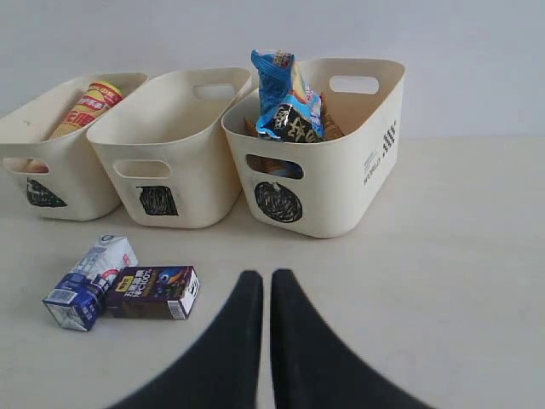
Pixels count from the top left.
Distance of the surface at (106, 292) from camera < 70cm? Yes.
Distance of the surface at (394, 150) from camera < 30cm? No.
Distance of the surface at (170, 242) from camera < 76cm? Yes.
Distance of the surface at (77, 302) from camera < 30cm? No.
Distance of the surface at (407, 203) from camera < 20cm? No.
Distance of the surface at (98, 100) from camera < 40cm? No.
